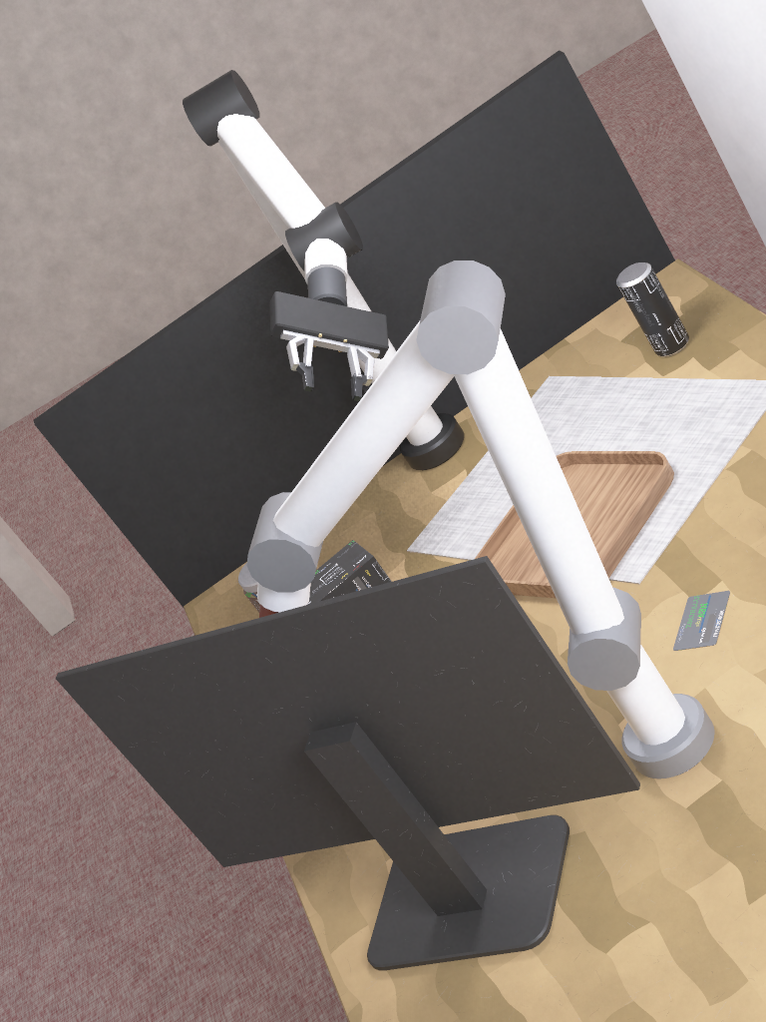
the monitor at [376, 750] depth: 1.71 m
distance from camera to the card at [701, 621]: 1.98 m
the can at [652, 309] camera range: 2.40 m
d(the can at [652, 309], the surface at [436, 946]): 0.99 m
